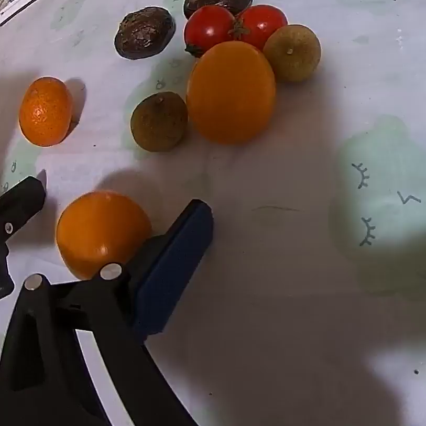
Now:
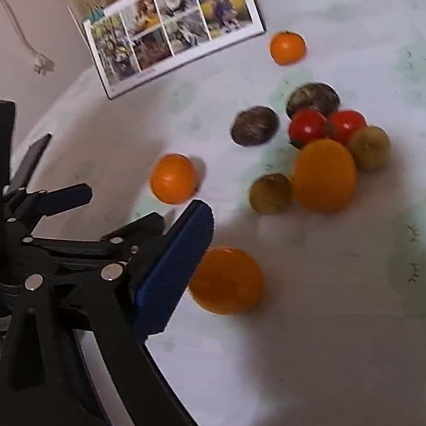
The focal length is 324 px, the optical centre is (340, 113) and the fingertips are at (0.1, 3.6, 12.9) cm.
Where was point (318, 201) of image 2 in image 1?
[224, 129]
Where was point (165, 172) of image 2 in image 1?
[35, 104]
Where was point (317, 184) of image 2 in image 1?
[222, 105]
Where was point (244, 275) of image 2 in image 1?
[123, 229]
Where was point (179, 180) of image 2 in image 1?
[51, 113]
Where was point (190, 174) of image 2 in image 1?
[65, 103]
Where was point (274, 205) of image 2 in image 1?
[166, 138]
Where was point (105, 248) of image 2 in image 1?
out of view
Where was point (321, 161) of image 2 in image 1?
[227, 73]
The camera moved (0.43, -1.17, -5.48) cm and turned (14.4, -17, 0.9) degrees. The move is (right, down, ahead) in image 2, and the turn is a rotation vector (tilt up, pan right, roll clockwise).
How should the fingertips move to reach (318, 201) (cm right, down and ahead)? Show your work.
In image 1: (224, 129)
Lens distortion: too large to triangulate
Depth by eye ≈ 17.5 cm
Right of the camera = (x - centre x) · depth / focal length = (318 - 340) · 17.5 / 324 = -1.2 cm
Down from the camera = (y - centre y) · depth / focal length = (201 - 113) · 17.5 / 324 = 4.8 cm
Offset = (right, down, depth) - fingertips = (-1.2, 4.8, 17.5) - (0.1, 3.6, 12.9) = (-1.3, 1.2, 4.6) cm
Between the fingers? no
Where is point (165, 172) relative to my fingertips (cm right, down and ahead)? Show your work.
In image 1: (35, 104)
Lens distortion: too large to triangulate
Depth by eye ≈ 20.4 cm
Right of the camera ≈ -12.5 cm
Down from the camera ≈ 4.2 cm
Offset = (right, down, depth) - fingertips = (-12.5, 4.2, 20.4) - (0.1, 3.6, 12.9) = (-12.6, 0.6, 7.5) cm
Between the fingers? no
